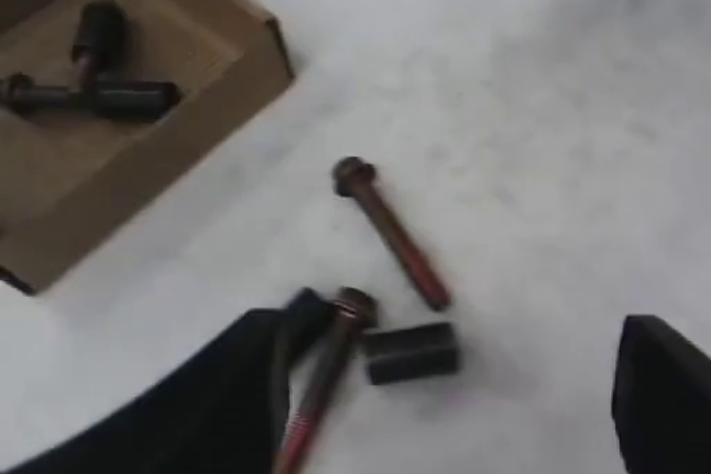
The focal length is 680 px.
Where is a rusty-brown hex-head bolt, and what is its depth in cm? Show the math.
Pixel: (352, 173)
Edge pixels: (340, 161), (450, 296)
Apparent size = √((450 - 340)² + (296 - 161)²) = 174 px
Actual size ≈ 7.6 cm
Distance = focal length · actual size / apparent size = 680 · 7.6 / 174 = 29.7 cm
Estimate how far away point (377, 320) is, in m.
0.268
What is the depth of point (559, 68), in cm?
33.7
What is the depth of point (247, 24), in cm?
33.4
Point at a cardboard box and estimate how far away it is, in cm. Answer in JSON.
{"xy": [219, 31], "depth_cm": 35.4}
